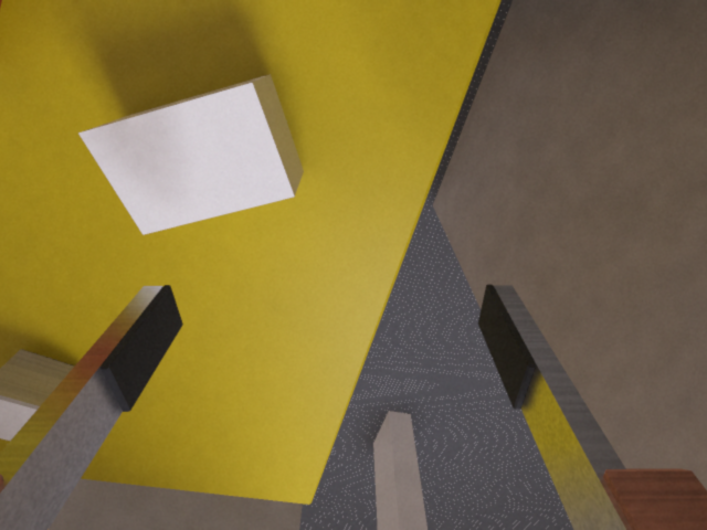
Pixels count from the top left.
Can you estimate how far the block located at [200, 156] is from the spot at [433, 389]? Report lengths in inches. Roughly is fine.
Around 65in.

Which one's further back, the block located at [200, 156] or the spot at [433, 389]?
It's the spot at [433, 389].

What is the distance between the camera and the spot at [568, 234]? Report lengths in inches. Roughly is fine.
Close to 21in.

Between the spot at [384, 14] and the spot at [32, 76], how far is it? Report lengths in inches. Roughly is fine.
6in

Could you figure out which of the spot at [384, 14] and the spot at [264, 525] is farther away?
Looks like the spot at [264, 525].

What is the distance between the camera and the spot at [32, 76]? Report lengths in inches. Roughly is fine.
That's 6in.

Along the viewing direction, how far away is the spot at [265, 154]? Report lengths in inches. Roughly is fine.
That's 6in.

Give the depth of the spot at [446, 324] relative to the camera. Report lengths in inches. Roughly is fine.
It's roughly 57in from the lens.

